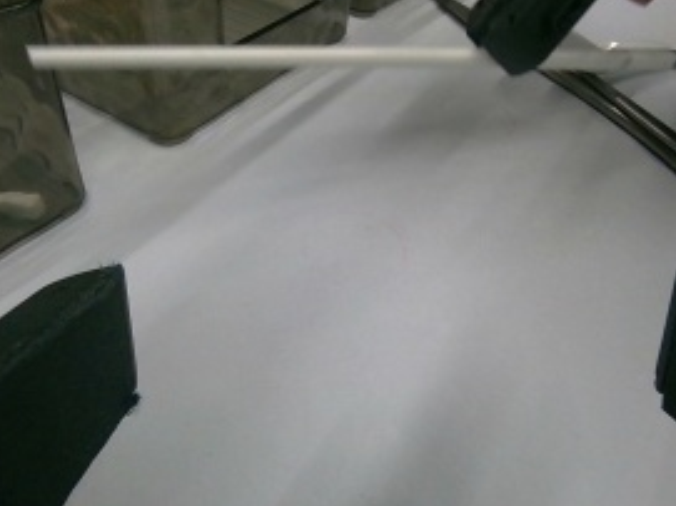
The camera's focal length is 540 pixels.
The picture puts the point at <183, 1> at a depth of 7.9 inches.
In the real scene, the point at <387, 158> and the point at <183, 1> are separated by 4.2 inches, point to point.
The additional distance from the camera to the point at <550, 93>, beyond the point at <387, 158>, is 2.2 inches.
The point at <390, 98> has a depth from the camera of 11.1 inches.
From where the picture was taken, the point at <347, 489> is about 5.8 inches away.
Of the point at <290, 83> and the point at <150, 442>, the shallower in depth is the point at <150, 442>.
